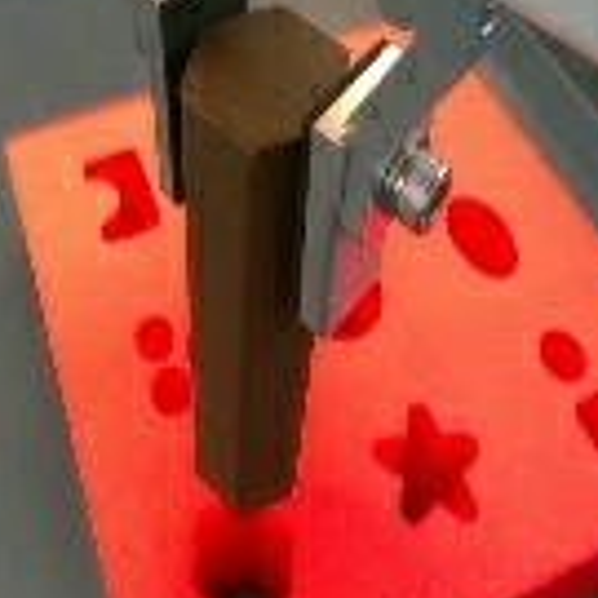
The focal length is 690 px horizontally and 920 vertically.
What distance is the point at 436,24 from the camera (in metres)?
0.101

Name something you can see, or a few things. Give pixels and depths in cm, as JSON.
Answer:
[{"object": "red block", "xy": [542, 533], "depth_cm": 23.4}, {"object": "peg", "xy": [250, 267], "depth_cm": 13.3}]

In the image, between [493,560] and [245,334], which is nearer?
[245,334]

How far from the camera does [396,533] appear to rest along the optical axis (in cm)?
22.9

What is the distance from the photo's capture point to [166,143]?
0.141 metres

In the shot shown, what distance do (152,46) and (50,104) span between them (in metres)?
0.302

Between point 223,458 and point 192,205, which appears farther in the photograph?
point 223,458

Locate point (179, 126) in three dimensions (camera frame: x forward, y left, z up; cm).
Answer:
(14.0, 2.4, 2.6)

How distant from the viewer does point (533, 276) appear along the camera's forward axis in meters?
0.294

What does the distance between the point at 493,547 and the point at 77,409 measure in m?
0.147

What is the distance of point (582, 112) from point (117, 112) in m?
0.278

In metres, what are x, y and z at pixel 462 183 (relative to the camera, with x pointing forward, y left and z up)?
(0.320, -0.072, 0.038)

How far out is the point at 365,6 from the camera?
479mm

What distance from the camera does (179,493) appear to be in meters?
0.228

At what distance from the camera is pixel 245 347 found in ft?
0.479

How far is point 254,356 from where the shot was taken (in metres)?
0.149
